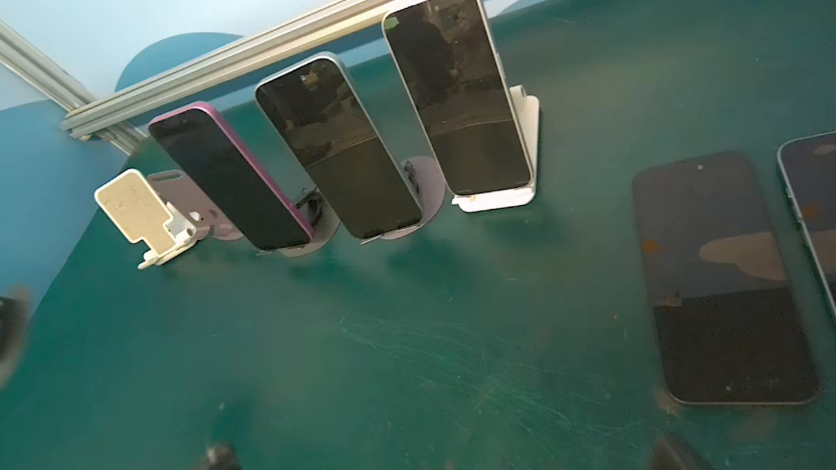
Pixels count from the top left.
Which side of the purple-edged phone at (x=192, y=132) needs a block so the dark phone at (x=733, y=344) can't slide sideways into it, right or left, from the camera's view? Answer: right
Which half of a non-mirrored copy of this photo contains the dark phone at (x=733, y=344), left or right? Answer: right
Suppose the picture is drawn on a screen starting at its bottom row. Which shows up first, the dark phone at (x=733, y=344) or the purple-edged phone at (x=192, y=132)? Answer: the dark phone
